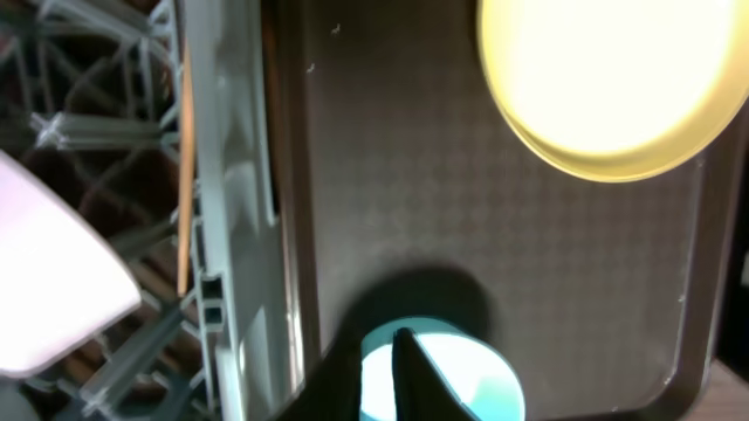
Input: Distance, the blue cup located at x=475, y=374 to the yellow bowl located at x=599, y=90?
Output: Approximately 203 mm.
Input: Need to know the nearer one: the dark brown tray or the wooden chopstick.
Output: The wooden chopstick.
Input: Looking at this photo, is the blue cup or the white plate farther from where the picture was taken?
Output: The blue cup.
